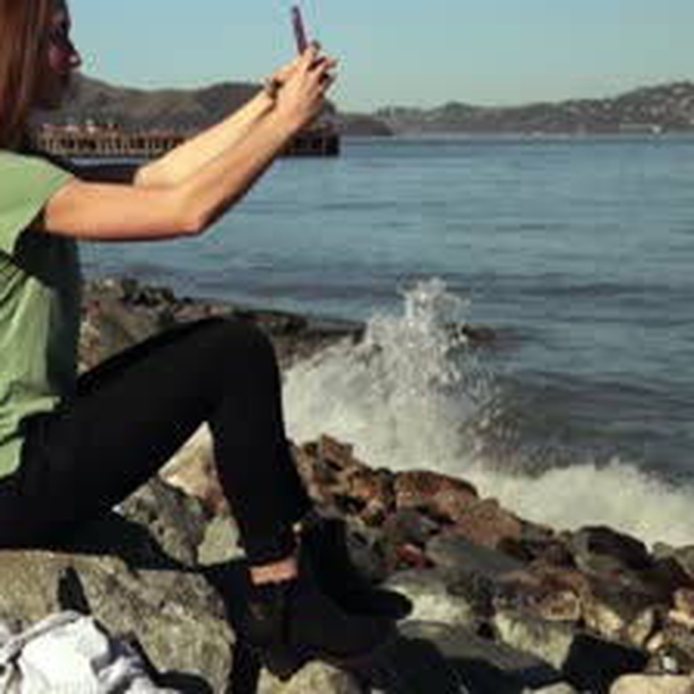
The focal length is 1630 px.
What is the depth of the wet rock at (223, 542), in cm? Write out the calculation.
Opposite edges: (219, 512), (219, 564)
True span ~ 12.2 cm
Span in the image = 564 - 512 = 52 px
Depth = focal length * true span / span in the image = 1630 * 12.2 / 52 = 382.4 cm
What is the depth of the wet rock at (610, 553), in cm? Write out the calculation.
Opposite edges: (571, 552), (646, 548)
True span ~ 28.9 cm
Span in the image = sqrt((646 - 571)**2 + (552 - 548)**2) = 75 px
Depth = focal length * true span / span in the image = 1630 * 28.9 / 75 = 628.1 cm
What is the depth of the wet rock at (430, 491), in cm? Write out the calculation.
Opposite edges: (394, 490), (477, 490)
True span ~ 35.6 cm
Span in the image = 477 - 394 = 83 px
Depth = focal length * true span / span in the image = 1630 * 35.6 / 83 = 699.1 cm
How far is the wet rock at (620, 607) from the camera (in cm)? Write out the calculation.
Opposite edges: (583, 598), (656, 625)
True span ~ 24.5 cm
Span in the image = sqrt((656 - 583)**2 + (625 - 598)**2) = 78 px
Depth = focal length * true span / span in the image = 1630 * 24.5 / 78 = 512.0 cm
